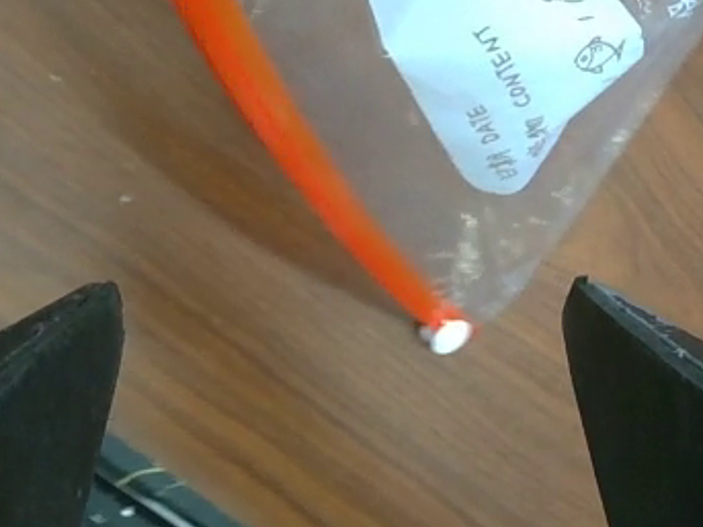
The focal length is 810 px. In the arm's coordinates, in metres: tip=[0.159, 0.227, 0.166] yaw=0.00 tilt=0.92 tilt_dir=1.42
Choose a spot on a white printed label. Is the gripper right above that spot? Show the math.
White printed label: at (503, 27)
Going straight down, the gripper lands at: (262, 263)
Offset right in the picture ≈ 0.038 m
Offset up in the picture ≈ 0.057 m
Picture right, in the arm's axes = (cos(yaw), sin(yaw)) = (cos(0.00), sin(0.00)) = (1.000, 0.000)
Picture up, in the arm's axes = (-sin(yaw), cos(yaw)) = (0.000, 1.000)
Move = offset right · picture right + offset up · picture up = 0.038 · (1.000, 0.000) + 0.057 · (0.000, 1.000) = (0.038, 0.057) m
Target = tip + move = (0.159, 0.227) + (0.038, 0.057) = (0.197, 0.284) m
Length of the move = √(0.038² + 0.057²) = 0.069 m
Lined up (within 0.02 m)? 0.069 ≥ 0.02, so no
